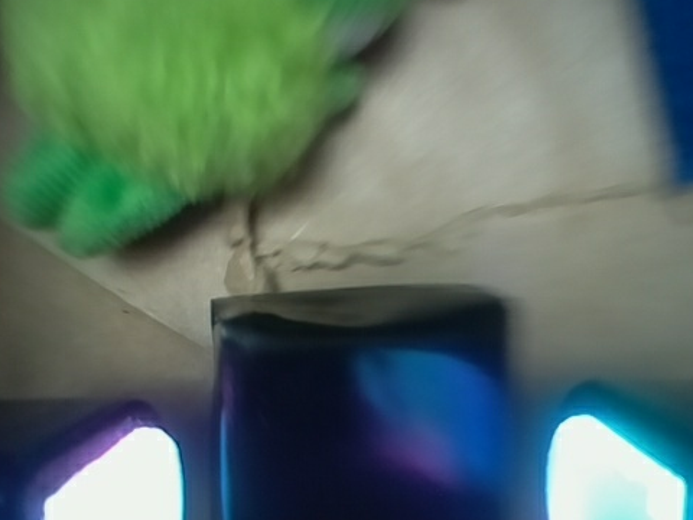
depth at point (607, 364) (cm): 8.5
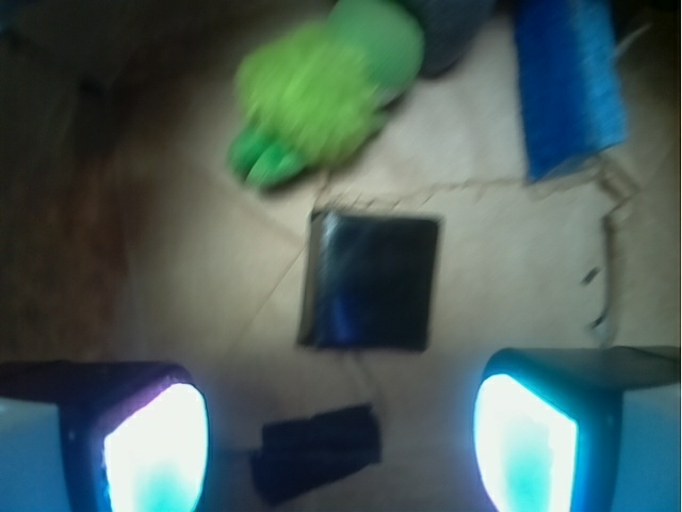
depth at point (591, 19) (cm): 9.8
